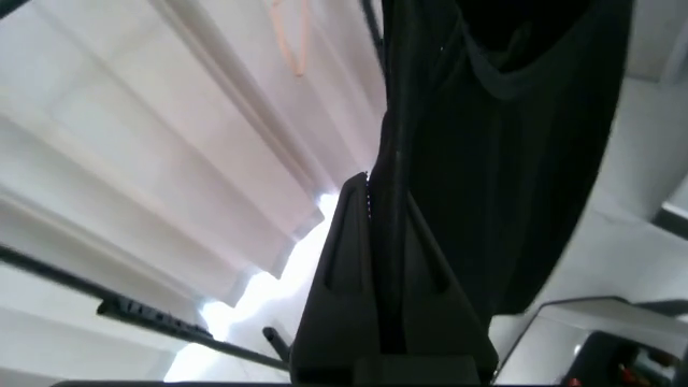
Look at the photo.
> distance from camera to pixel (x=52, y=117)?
70.6 cm
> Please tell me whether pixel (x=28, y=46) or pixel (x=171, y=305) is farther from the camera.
Pixel (x=171, y=305)
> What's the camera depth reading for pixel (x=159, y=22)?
76.2 cm
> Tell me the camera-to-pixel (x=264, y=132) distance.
107.2 cm
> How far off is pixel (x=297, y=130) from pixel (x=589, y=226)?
96.3 cm
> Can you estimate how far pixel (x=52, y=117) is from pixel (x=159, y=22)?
30.1 cm
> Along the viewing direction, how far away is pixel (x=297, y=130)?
114.5 cm
